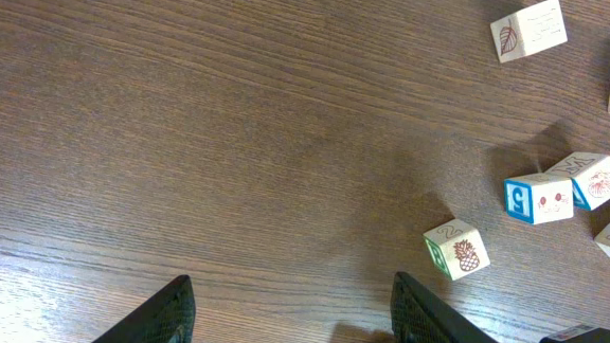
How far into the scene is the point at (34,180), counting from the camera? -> 0.246 metres
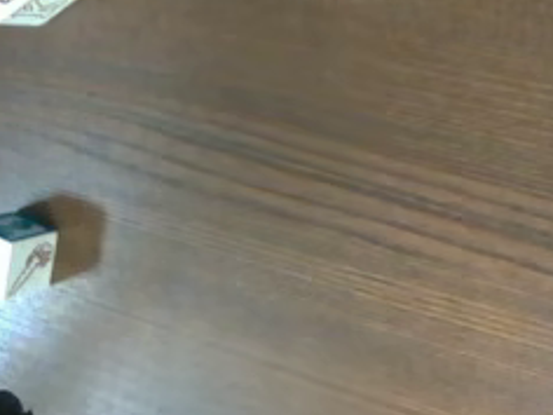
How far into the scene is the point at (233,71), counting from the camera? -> 0.333 metres
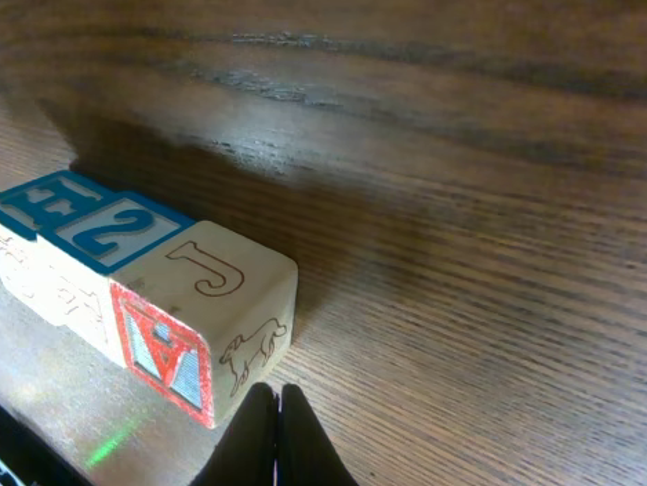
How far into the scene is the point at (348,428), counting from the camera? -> 0.121 metres
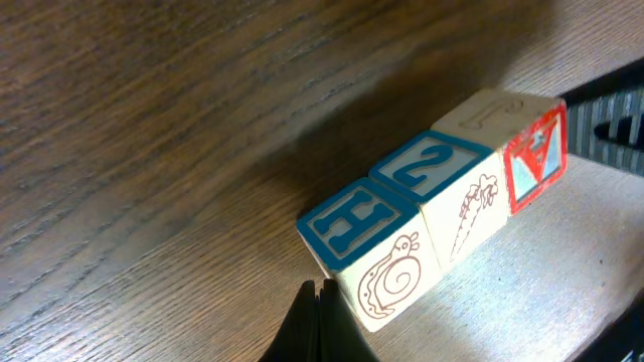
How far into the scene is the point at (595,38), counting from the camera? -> 0.146 metres
